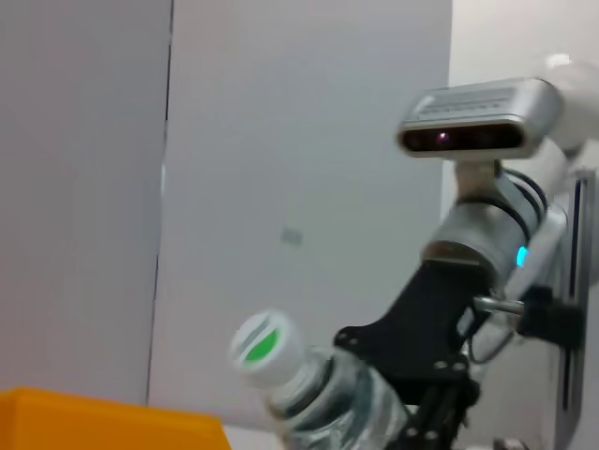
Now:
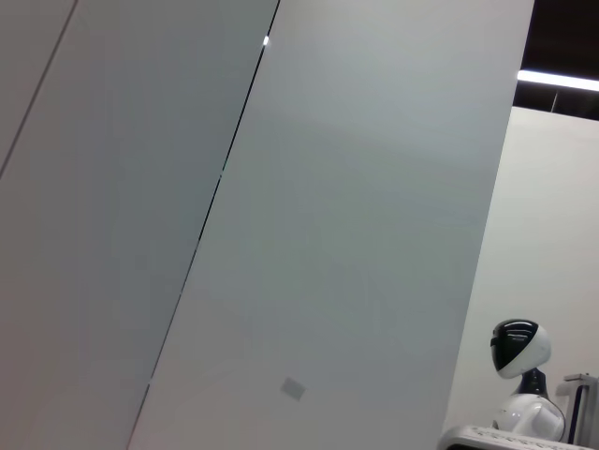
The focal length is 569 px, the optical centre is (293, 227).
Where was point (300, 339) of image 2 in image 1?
[289, 189]
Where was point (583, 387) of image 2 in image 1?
[581, 182]
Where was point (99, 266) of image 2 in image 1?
[68, 157]
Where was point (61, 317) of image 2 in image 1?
[45, 212]
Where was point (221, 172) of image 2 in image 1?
[171, 39]
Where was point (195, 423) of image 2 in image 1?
[208, 286]
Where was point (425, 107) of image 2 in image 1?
out of view
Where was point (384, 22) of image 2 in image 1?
out of view
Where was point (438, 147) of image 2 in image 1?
out of view
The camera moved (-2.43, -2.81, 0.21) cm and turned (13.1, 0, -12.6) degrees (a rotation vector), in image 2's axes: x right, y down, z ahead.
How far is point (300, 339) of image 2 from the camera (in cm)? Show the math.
In image 1: (289, 189)
Lens distortion: small
Without the rotation = (289, 189) rotated by (-13.1, 0, 12.6) degrees = (283, 319)
Disparity in y = 319 − 339 = -20 px
Pixels from centre = 319 − 227 = 92 px
Depth = (focal length × move down − pixels from centre × move ahead) ÷ disparity = (569 × (-2.81) − 92 × 0.21) ÷ (-20) = (-1598.89 − 19.32) ÷ (-20) = -1618.21 ÷ (-20) = 80.9 cm
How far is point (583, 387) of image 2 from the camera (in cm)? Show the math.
In image 1: (581, 182)
Lens distortion: small
Without the rotation = (581, 182) rotated by (-13.1, 0, 12.6) degrees = (576, 378)
Disparity in y = 378 − 387 = -9 px, too small to triangulate
Estimated depth ≈ 187.9 cm
